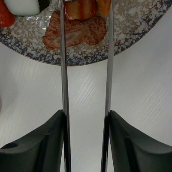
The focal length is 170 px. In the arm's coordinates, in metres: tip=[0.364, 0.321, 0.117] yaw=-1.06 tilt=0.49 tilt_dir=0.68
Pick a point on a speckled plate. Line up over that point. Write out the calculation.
Speckled plate: at (142, 16)
Where the gripper would land: (93, 77)
Gap right in the image ≈ 0.058 m
Gap up in the image ≈ 0.080 m
Image right, in the arm's axes = (cos(yaw), sin(yaw)) = (cos(-1.06), sin(-1.06)) = (0.489, -0.872)
Image up, in the arm's axes = (-sin(yaw), cos(yaw)) = (0.872, 0.489)
Move = gap right * image right + gap up * image up = 0.058 * (0.489, -0.872) + 0.080 * (0.872, 0.489) = (0.098, -0.011) m
Goal = tip + move = (0.364, 0.321) + (0.098, -0.011) = (0.462, 0.310) m
Length of the move = sqrt(0.098^2 + (-0.011)^2) = 0.099 m
Already lined up (within 0.02 m)? 0.099 >= 0.02, so no
